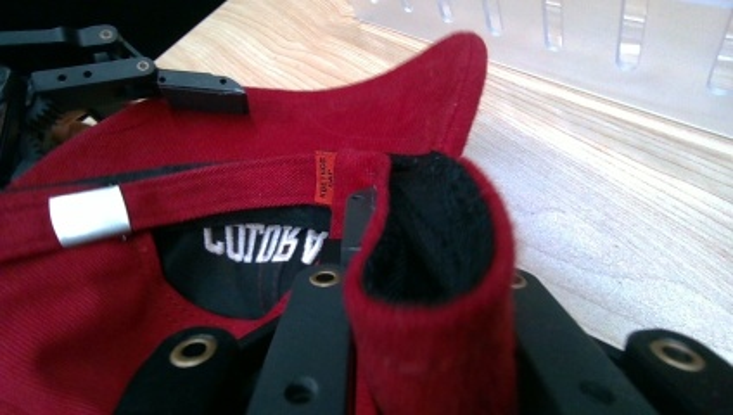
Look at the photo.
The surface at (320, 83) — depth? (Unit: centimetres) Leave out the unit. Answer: 31.5
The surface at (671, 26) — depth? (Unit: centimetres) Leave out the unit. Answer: 16.3
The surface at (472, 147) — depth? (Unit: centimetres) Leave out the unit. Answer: 23.1
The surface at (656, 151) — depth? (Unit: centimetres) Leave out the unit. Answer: 19.1
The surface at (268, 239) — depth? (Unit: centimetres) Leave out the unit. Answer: 18.3
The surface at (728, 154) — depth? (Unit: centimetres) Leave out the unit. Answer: 17.9
